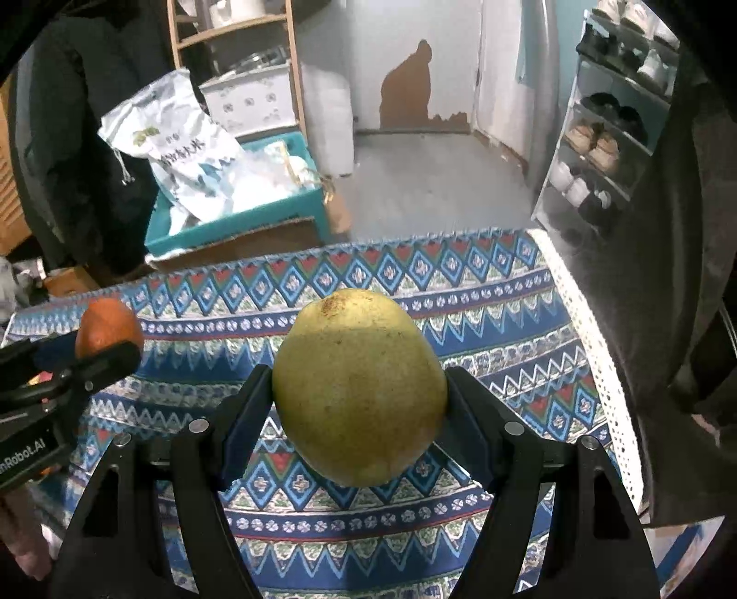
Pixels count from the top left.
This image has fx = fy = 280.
The camera is separated from the surface at [519, 93] by 99.8 cm.
Of the surface at [341, 491] and the surface at [376, 274], the one sitting further away is the surface at [376, 274].
Of the surface at [324, 221] and the surface at [217, 376], the one nearer the lens is the surface at [217, 376].
Measured from the camera, the surface at [257, 78] is 47.5 cm away.
